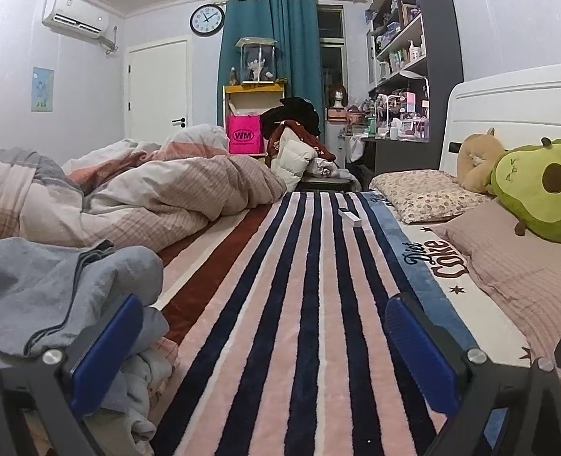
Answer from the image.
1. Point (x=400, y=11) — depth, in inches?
59.8 in
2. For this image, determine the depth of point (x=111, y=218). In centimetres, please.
57.6 cm
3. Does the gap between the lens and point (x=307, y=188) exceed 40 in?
yes
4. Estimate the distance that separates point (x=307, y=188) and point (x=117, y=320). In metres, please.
2.048 m
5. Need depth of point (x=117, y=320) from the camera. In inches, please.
3.5 in
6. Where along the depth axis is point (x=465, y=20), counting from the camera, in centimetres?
109.1 cm
